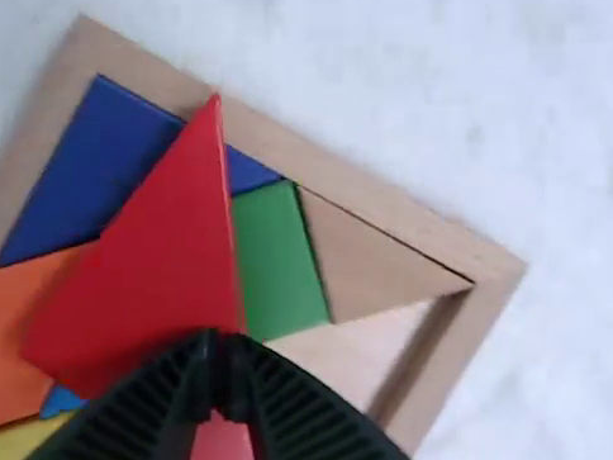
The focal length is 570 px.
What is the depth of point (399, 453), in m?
0.09
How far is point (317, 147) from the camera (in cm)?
13.2
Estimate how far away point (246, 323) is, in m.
0.14
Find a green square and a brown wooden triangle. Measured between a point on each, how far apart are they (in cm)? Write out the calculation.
Green square: at (283, 289), depth ≈ 13.4 cm
Brown wooden triangle: at (372, 274), depth ≈ 13.6 cm
Offset across the image ≈ 2.2 cm
Depth offset = 13.6 − 13.4 = 0.2 cm
Total distance = √(offset across the image² + depth offset²) = √(2.2² + 0.2²) = 2.2 cm
